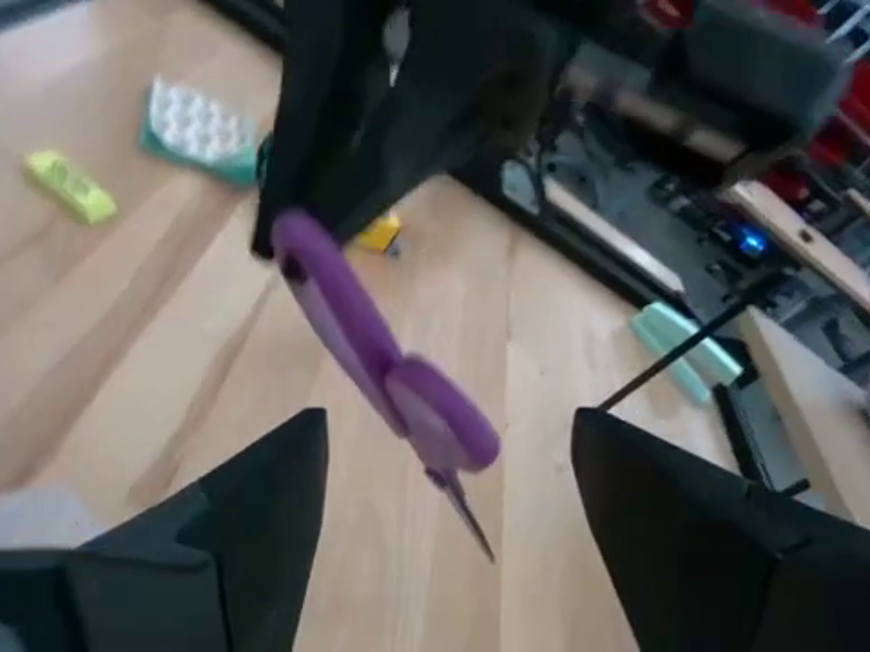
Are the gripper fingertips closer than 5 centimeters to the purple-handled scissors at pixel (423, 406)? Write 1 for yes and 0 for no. 1
